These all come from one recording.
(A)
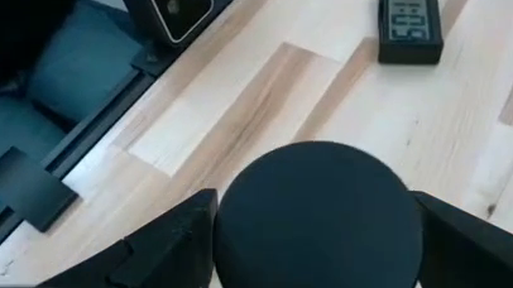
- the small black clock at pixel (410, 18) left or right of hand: right
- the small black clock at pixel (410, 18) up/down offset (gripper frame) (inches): 1.4 up
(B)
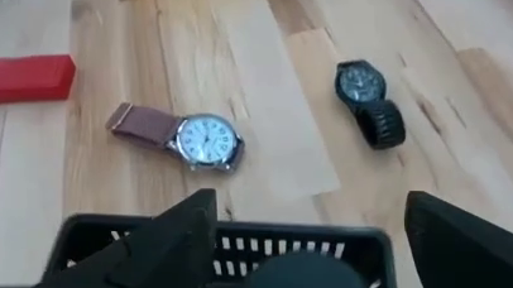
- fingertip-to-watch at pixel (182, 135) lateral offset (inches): 2.7 to the left
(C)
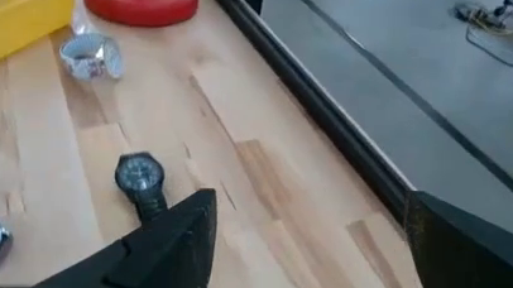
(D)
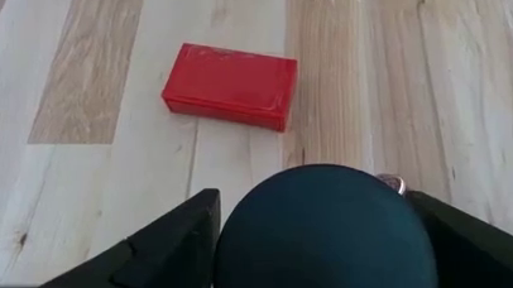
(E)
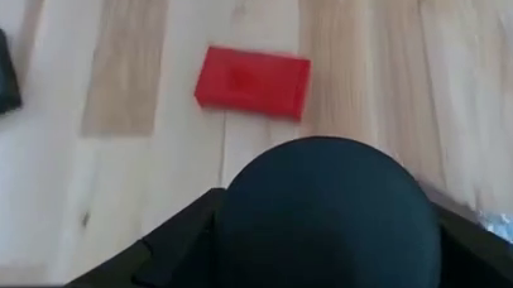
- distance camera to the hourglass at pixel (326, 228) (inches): 3.1
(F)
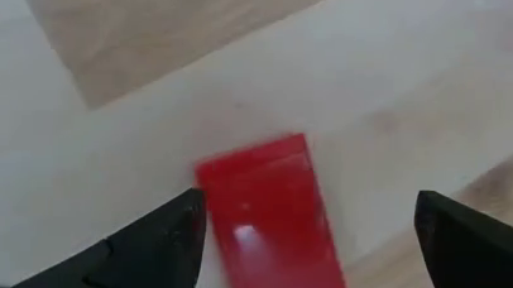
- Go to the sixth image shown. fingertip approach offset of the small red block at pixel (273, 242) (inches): 0.3
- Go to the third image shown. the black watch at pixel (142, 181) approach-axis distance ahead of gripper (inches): 7.4
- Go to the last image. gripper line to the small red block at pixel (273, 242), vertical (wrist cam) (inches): 0.7 down
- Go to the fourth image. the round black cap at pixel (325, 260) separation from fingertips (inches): 1.1
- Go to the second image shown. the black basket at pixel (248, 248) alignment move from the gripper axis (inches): 0.9 to the left, then 2.6 down
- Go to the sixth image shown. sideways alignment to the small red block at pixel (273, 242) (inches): 0.4 to the left
